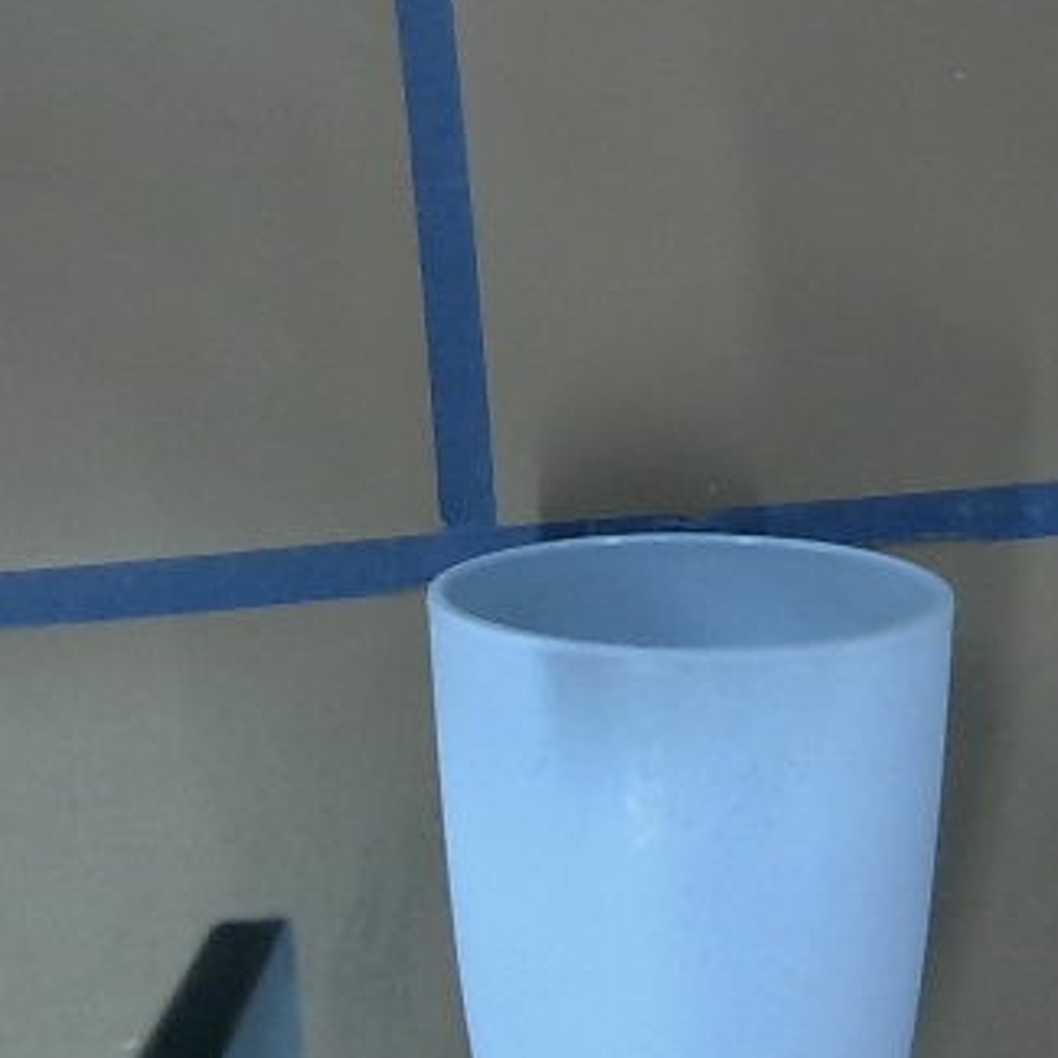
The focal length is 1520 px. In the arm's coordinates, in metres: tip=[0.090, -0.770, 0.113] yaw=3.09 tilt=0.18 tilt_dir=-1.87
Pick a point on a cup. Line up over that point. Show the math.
Cup: at (697, 723)
Spot straight below the gripper: (718, 868)
Error right in the picture ≈ -0.002 m
Error up in the picture ≈ 0.019 m
Picture right, in the arm's axes = (cos(yaw), sin(yaw)) = (cos(3.09), sin(3.09)) = (-0.999, 0.052)
Picture up, in the arm's axes = (-sin(yaw), cos(yaw)) = (-0.052, -0.999)
Move = error right × picture right + error up × picture up = -0.002 × (-0.999, 0.052) + 0.019 × (-0.052, -0.999) = (0.001, -0.019) m
Goal = tip + move = (0.090, -0.770) + (0.001, -0.019) = (0.091, -0.789) m
Distance to move = √(0.001² + (-0.019)²) = 0.019 m
Lined up before the move (within 0.02 m)? 0.019 < 0.02, so yes
